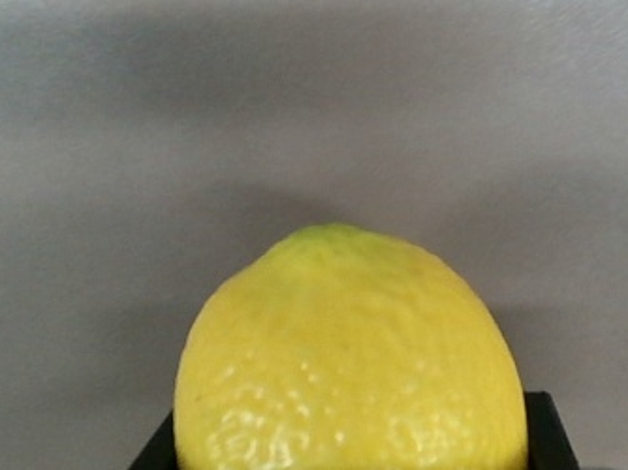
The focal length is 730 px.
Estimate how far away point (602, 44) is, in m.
0.178
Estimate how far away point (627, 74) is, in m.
0.179
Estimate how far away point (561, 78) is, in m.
0.181
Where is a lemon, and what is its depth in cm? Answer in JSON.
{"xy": [348, 408], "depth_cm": 11.2}
